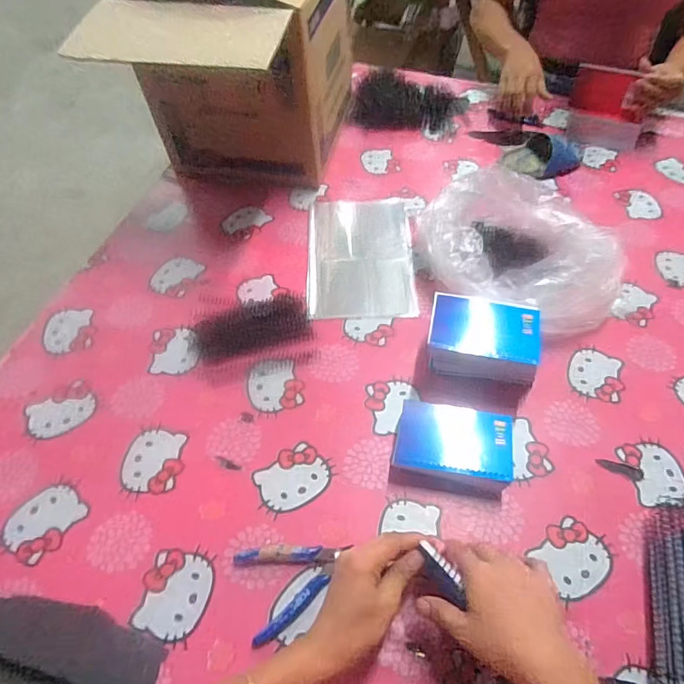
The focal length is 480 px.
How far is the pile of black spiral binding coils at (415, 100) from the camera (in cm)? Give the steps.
Endpoints: (353, 93), (466, 111)
Real size ≈ 24.8 cm
Apparent size = √((466 − 353)² + (111 − 93)²) = 114 px
Depth = focal length × real size ÷ apparent size = 480 × 24.8 ÷ 114 = 104.4 cm
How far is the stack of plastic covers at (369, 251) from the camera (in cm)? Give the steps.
Endpoints: (362, 201), (362, 318)
Real size ≈ 19.4 cm
Apparent size = 318 − 201 = 117 px
Depth = focal length × real size ÷ apparent size = 480 × 19.4 ÷ 117 = 79.6 cm
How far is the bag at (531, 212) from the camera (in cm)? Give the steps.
Endpoints: (427, 203), (617, 294)
Real size ≈ 31.5 cm
Apparent size = √((617 − 427)² + (294 − 203)²) = 211 px
Depth = focal length × real size ÷ apparent size = 480 × 31.5 ÷ 211 = 71.7 cm
